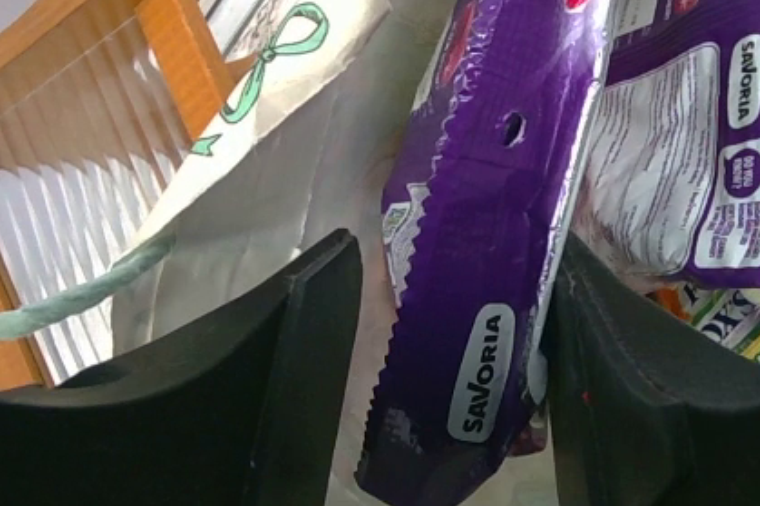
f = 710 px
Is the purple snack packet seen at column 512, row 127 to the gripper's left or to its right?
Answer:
From what I can see, right.
